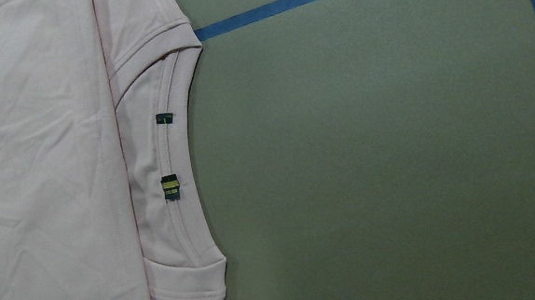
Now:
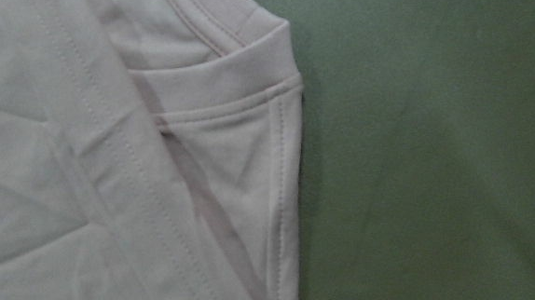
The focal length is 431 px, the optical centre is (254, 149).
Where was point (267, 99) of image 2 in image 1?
[205, 296]
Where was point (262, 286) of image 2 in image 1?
out of view
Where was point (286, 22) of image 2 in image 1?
[225, 258]
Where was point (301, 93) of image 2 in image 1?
[223, 298]
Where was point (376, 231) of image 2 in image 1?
out of view
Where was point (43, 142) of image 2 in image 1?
[96, 283]
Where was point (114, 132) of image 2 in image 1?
[129, 291]
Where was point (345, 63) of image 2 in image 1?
[250, 288]
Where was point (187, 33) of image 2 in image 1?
[177, 247]
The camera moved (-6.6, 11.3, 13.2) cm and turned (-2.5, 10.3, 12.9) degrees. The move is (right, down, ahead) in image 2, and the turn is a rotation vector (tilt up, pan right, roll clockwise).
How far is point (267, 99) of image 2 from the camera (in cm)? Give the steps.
In image 1: (205, 296)
Lens distortion: small
Corrected for the turn = (205, 296) rotated by (2.5, -10.3, -12.9) degrees = (159, 296)
Parallax in y = 296 - 99 = 197 px
Pixels from centre = 296 - 149 = 147 px
Depth = (focal length * move down - pixels from centre * move ahead) / parallax = (431 * 11.3 - 147 * 13.2) / 197 = (4870.3 - 1940.4) / 197 = 2929.9 / 197 = 14.9 cm
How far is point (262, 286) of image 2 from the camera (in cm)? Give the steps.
In image 1: out of view, so can't triangulate
Depth by eye: about 14.7 cm
